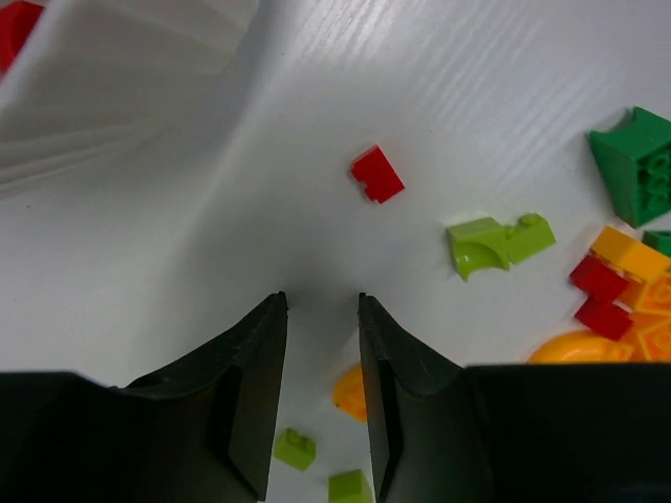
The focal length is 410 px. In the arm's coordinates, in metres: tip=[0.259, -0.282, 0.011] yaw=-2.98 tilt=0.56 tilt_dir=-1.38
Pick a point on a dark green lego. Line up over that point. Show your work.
Dark green lego: at (632, 154)
Where the gripper would land: (321, 300)
Error right in the image ≈ 0.092 m
Error up in the image ≈ 0.053 m
Image right, in the arm's axes = (cos(yaw), sin(yaw)) = (cos(-2.98), sin(-2.98)) = (-0.987, -0.161)
Image up, in the arm's axes = (-sin(yaw), cos(yaw)) = (0.161, -0.987)
Move = error right × image right + error up × image up = 0.092 × (-0.987, -0.161) + 0.053 × (0.161, -0.987) = (-0.082, -0.067) m
Target = tip + move = (0.259, -0.282) + (-0.082, -0.067) = (0.177, -0.349) m
Distance to move = √((-0.082)² + (-0.067)²) = 0.106 m
Already lined up (within 0.02 m)? 0.106 ≥ 0.02, so no
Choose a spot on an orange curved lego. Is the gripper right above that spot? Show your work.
Orange curved lego: at (581, 346)
Where the gripper would land: (321, 300)
Error right in the image ≈ 0.097 m
Error up in the image ≈ -0.018 m
Image right, in the arm's axes = (cos(yaw), sin(yaw)) = (cos(-2.98), sin(-2.98)) = (-0.987, -0.161)
Image up, in the arm's axes = (-sin(yaw), cos(yaw)) = (0.161, -0.987)
Move = error right × image right + error up × image up = 0.097 × (-0.987, -0.161) + (-0.018) × (0.161, -0.987) = (-0.099, 0.002) m
Target = tip + move = (0.259, -0.282) + (-0.099, 0.002) = (0.160, -0.280) m
Distance to move = √((-0.099)² + 0.002²) = 0.099 m
Lined up (within 0.02 m)? 0.099 ≥ 0.02, so no
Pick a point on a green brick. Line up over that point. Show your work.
Green brick: at (295, 450)
Where the gripper would land: (321, 300)
Error right in the image ≈ -0.012 m
Error up in the image ≈ -0.068 m
Image right, in the arm's axes = (cos(yaw), sin(yaw)) = (cos(-2.98), sin(-2.98)) = (-0.987, -0.161)
Image up, in the arm's axes = (-sin(yaw), cos(yaw)) = (0.161, -0.987)
Move = error right × image right + error up × image up = -0.012 × (-0.987, -0.161) + (-0.068) × (0.161, -0.987) = (0.001, 0.069) m
Target = tip + move = (0.259, -0.282) + (0.001, 0.069) = (0.260, -0.213) m
Distance to move = √(0.001² + 0.069²) = 0.069 m
Already lined up (within 0.02 m)? 0.069 ≥ 0.02, so no
